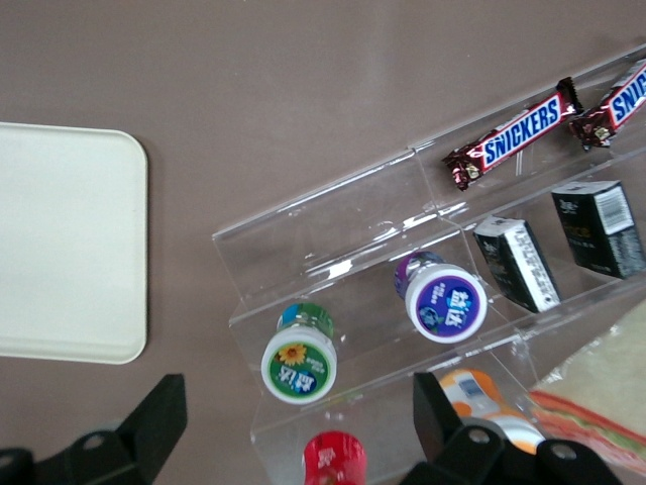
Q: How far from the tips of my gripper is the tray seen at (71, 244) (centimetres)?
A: 40.9 cm.
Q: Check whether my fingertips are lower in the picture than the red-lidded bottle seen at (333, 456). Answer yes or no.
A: No.
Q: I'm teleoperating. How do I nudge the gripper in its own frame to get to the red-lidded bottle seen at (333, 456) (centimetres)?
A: 1.4 cm right / 11.8 cm down / 11.4 cm forward.
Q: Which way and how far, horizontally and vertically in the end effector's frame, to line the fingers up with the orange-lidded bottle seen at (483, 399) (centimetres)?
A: 11.5 cm right / 6.5 cm down.
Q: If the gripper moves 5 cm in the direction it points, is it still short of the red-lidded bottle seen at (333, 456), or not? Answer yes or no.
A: Yes.
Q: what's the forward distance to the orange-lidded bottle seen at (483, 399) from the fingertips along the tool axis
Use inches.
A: 3.9 in.
